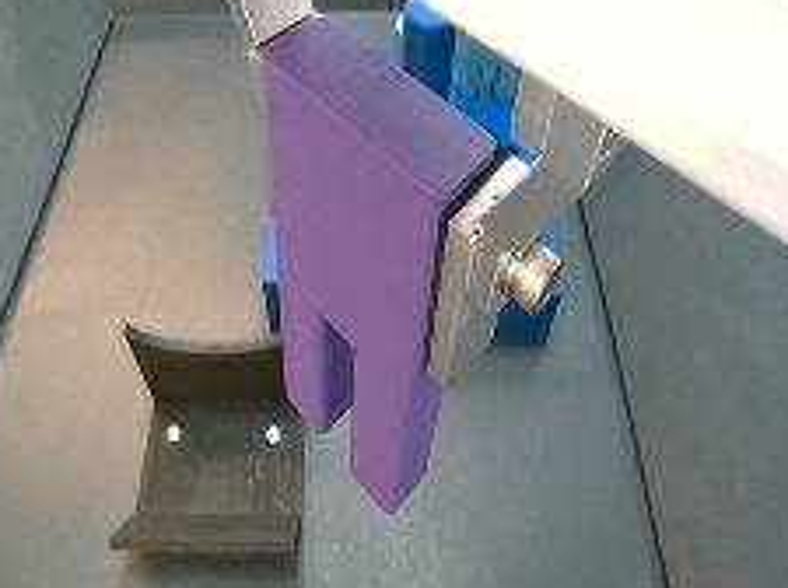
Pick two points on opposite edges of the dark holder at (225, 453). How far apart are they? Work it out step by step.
True span ≈ 11.7 cm
Edge pixels: (149, 439), (303, 450)
Span in pixels = sqrt((303 - 149)^2 + (450 - 439)^2) = 154 px
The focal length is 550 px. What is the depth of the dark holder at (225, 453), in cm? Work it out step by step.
Distance from the camera = focal length * true span / span in pixels = 550 * 11.7 / 154 = 41.8 cm
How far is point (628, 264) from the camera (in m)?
0.450
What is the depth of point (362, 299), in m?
0.137
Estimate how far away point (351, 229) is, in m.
0.128
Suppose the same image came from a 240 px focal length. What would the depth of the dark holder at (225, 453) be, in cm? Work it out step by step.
Distance from the camera = focal length * true span / span in pixels = 240 * 11.7 / 154 = 18.2 cm
